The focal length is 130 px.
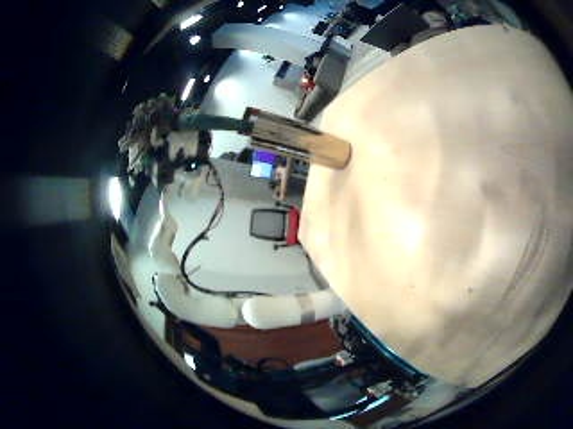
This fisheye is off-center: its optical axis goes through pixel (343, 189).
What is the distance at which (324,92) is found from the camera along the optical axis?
2387 millimetres

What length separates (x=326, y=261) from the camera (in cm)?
42.3

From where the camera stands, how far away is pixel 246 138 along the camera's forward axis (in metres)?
3.039

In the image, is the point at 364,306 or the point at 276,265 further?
the point at 276,265

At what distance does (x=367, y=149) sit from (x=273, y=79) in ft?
15.827

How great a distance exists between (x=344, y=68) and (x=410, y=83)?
313.7cm

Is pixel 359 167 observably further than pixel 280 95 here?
No

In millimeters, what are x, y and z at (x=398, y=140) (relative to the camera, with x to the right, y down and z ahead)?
(116, -105, 268)

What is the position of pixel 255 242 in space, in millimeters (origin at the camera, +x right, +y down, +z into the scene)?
(-1365, 815, 1732)

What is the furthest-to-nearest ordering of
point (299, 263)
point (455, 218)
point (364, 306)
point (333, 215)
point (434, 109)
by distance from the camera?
point (299, 263), point (333, 215), point (364, 306), point (434, 109), point (455, 218)

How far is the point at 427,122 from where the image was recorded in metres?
0.215

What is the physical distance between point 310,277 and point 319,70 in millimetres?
3651

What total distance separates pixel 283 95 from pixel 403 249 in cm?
476.6

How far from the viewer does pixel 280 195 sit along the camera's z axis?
134.7cm

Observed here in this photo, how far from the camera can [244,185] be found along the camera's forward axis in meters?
1.985

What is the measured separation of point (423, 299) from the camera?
0.159m

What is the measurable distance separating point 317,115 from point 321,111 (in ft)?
0.564

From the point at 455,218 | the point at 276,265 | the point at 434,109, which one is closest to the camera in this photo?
the point at 455,218

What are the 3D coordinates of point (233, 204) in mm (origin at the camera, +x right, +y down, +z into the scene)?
(-1932, 273, 1914)

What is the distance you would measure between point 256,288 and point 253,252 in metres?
0.528

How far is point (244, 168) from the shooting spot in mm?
1962

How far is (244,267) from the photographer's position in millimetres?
1378

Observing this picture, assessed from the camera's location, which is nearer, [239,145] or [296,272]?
[296,272]
